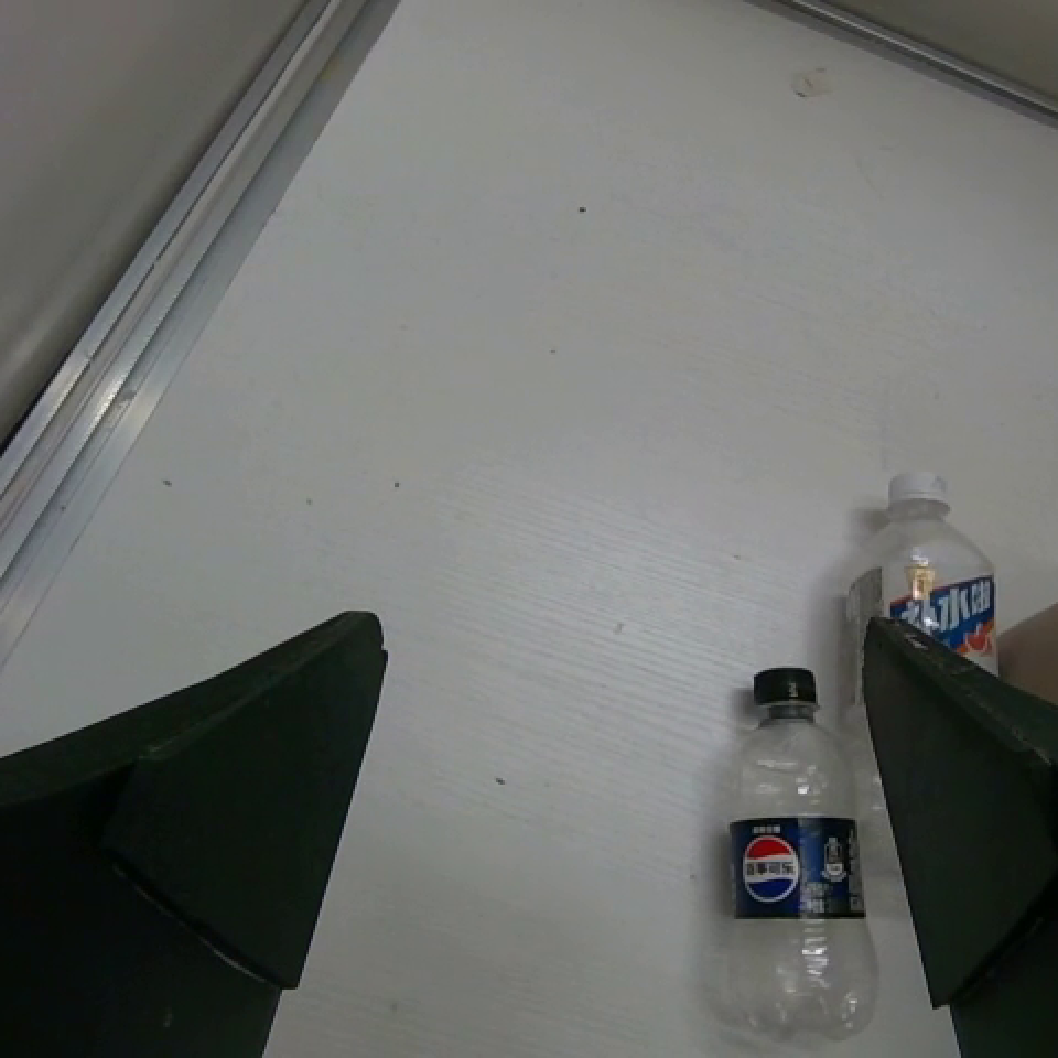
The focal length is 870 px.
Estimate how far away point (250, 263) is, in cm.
46.6
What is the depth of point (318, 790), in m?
0.123
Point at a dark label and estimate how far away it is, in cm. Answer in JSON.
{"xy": [794, 865], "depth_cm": 36.3}
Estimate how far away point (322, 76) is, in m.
0.528
